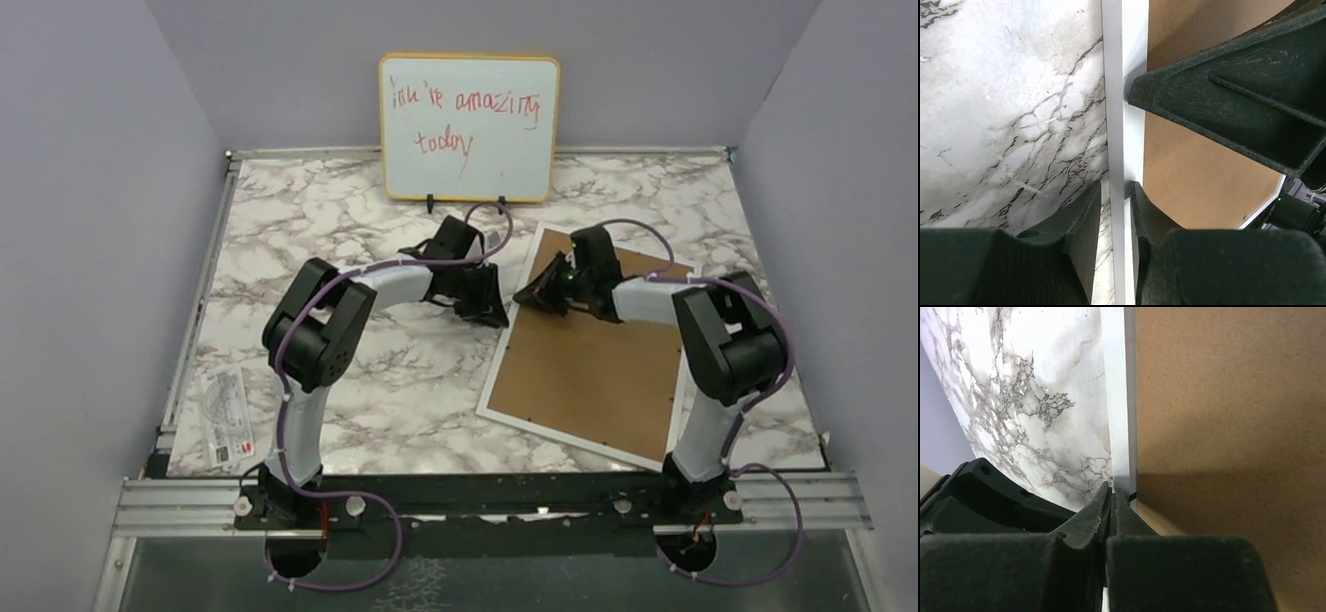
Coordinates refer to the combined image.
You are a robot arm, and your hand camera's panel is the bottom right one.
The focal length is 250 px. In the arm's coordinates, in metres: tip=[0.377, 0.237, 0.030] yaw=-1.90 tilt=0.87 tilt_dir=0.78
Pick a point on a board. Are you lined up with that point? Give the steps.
Board: pixel (1224, 402)
Going straight down, the gripper lands at: (1127, 487)
Offset right in the image: about 0.054 m
Offset up in the image: about 0.065 m
Image right, in the arm's axes = (cos(yaw), sin(yaw)) = (cos(-1.90), sin(-1.90)) = (-0.323, -0.946)
Image up, in the arm's axes = (-sin(yaw), cos(yaw)) = (0.946, -0.323)
Move = offset right * image right + offset up * image up = 0.054 * (-0.323, -0.946) + 0.065 * (0.946, -0.323) = (0.044, -0.072) m
New position = tip + move = (0.377, 0.237) + (0.044, -0.072) = (0.421, 0.165) m
Distance to move = sqrt(0.044^2 + (-0.072)^2) = 0.084 m
Lined up (within 0.02 m)? 0.084 >= 0.02, so no
